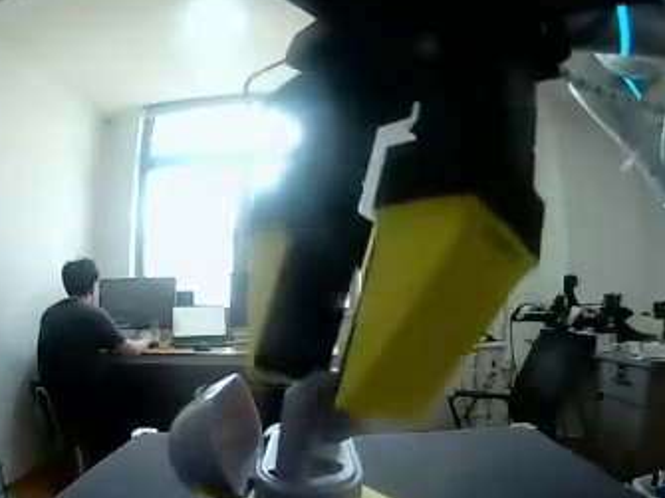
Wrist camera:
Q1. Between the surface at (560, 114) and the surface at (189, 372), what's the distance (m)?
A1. about 3.25 meters

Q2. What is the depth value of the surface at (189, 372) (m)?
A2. about 2.06 meters

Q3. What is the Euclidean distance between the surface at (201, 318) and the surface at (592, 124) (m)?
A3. about 3.32 meters

